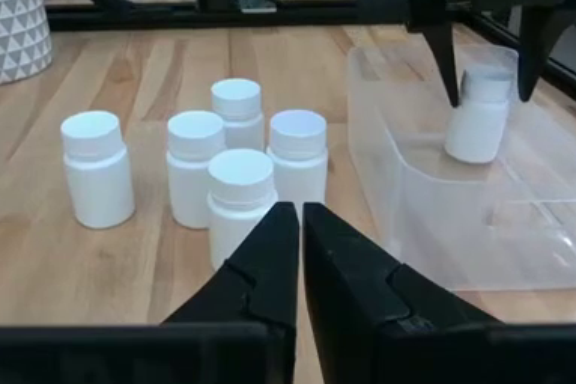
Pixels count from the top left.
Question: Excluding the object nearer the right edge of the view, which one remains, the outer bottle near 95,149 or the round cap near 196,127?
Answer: the outer bottle

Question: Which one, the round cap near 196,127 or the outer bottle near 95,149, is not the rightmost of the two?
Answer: the outer bottle

